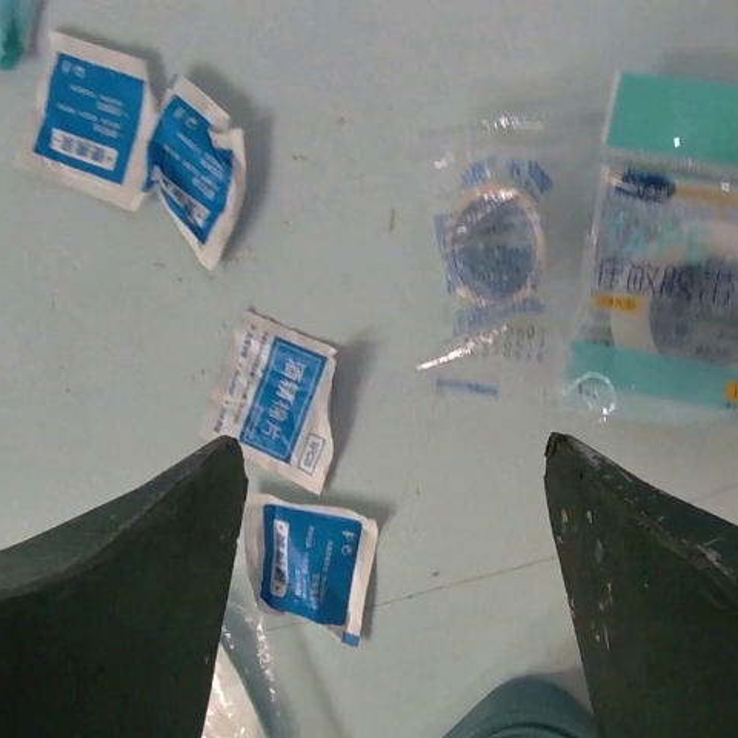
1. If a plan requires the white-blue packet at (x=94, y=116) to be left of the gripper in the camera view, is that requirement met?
Yes.
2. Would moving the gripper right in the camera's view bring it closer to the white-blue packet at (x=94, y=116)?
No.
